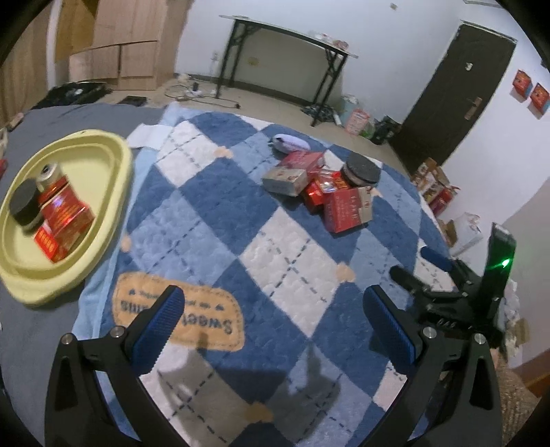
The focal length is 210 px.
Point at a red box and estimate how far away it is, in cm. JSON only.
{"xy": [348, 208], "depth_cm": 28.8}
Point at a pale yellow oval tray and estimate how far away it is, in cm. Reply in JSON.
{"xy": [96, 176], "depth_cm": 23.2}
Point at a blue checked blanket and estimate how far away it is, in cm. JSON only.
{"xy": [306, 374], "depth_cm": 18.5}
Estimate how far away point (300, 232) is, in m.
0.284
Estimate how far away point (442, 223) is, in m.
1.132
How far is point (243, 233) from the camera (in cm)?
26.0
